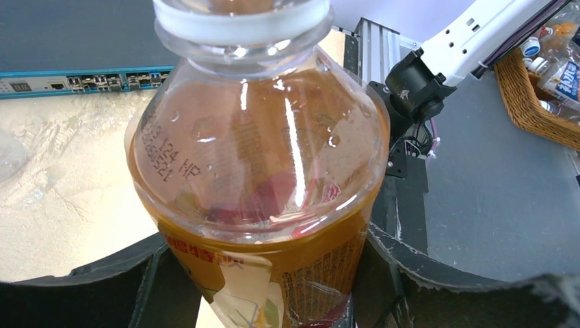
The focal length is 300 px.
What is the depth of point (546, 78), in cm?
63.4
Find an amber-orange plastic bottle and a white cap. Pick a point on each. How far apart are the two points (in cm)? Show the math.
Amber-orange plastic bottle: pixel (258, 146), depth ~ 6.4 cm
White cap: pixel (530, 46), depth ~ 63.6 cm
Offset in the image plane ~ 58.2 cm
Depth offset = 63.6 - 6.4 = 57.2 cm
Distance = sqrt(offset in the image plane**2 + depth offset**2) = sqrt(58.2**2 + 57.2**2) = 81.6 cm
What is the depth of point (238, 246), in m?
0.063
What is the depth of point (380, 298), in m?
0.085
